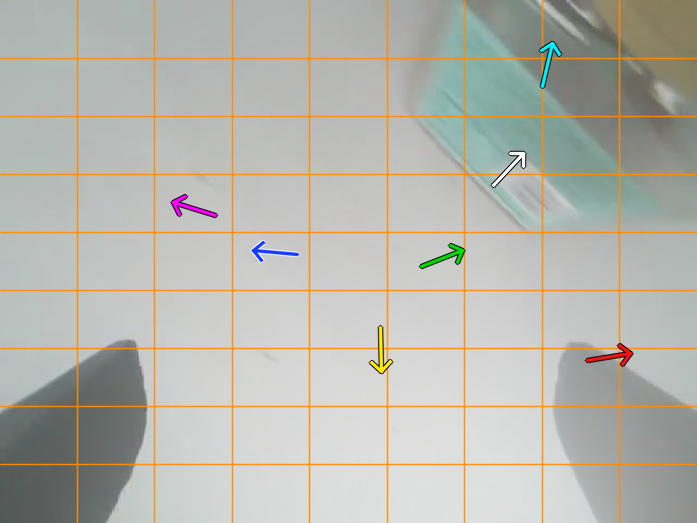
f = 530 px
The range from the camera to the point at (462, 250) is 235 millimetres.
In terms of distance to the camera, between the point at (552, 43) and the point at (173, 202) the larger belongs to the point at (173, 202).
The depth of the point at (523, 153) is 167 millimetres.
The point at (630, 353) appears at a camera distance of 230 millimetres.
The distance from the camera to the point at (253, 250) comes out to 236 millimetres.
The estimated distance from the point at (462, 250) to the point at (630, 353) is 82 millimetres.
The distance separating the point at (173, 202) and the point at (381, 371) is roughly 117 millimetres.
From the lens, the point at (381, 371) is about 232 millimetres away.
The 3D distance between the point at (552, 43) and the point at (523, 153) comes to 49 millimetres.
